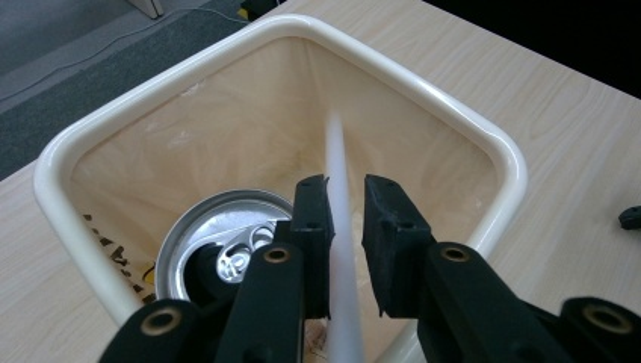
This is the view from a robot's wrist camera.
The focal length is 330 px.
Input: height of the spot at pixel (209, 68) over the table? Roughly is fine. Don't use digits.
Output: fourteen centimetres
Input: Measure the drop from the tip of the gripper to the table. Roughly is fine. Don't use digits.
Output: sixteen centimetres
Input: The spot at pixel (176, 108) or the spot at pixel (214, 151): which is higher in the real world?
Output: the spot at pixel (176, 108)
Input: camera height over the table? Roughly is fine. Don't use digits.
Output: twenty-six centimetres
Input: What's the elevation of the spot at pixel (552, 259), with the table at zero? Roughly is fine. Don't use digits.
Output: zero centimetres
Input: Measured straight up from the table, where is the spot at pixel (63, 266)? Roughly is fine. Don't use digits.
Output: zero centimetres
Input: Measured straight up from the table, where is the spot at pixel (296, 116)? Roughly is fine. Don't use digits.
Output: eight centimetres
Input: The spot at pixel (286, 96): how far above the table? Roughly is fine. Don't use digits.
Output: ten centimetres
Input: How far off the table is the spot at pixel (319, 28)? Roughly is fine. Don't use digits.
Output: fifteen centimetres
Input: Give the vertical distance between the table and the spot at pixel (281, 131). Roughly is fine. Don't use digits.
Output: seven centimetres
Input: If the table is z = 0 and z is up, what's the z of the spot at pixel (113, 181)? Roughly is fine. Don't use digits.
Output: twelve centimetres
